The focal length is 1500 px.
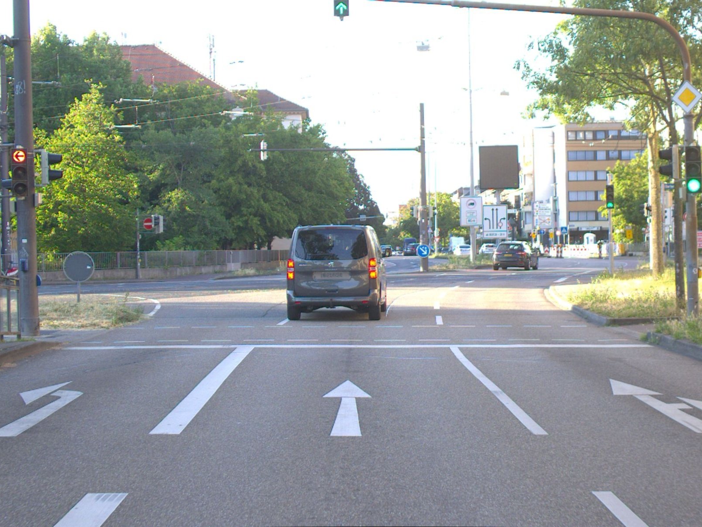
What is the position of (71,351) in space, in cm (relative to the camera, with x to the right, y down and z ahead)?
(-403, 127, 2174)

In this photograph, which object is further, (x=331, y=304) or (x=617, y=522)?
(x=331, y=304)

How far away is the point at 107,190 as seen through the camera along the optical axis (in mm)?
73559

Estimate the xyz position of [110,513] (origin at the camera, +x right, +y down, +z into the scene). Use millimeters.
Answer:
(-1384, 1424, 8669)

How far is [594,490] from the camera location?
31.0ft

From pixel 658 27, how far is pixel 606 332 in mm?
5447

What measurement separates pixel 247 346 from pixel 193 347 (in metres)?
0.80

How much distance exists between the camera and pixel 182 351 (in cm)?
2145

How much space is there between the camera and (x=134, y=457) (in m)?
11.0

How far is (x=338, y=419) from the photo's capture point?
13.4 m

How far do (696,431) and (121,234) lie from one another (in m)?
63.9

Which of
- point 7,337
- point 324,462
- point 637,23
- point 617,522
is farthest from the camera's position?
point 637,23

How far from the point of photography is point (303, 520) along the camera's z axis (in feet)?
27.6

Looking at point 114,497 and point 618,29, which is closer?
point 114,497

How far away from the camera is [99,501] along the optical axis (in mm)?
9042

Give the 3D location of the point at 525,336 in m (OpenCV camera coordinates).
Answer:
(2.96, 1.22, 25.38)

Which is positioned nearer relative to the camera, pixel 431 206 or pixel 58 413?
pixel 58 413

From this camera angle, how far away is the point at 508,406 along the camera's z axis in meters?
14.5

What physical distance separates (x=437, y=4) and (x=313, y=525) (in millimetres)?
18279

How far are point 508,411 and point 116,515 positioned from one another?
608cm

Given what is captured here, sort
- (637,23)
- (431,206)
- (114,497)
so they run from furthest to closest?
(431,206), (637,23), (114,497)

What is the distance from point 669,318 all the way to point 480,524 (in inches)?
794

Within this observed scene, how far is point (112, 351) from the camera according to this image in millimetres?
21746
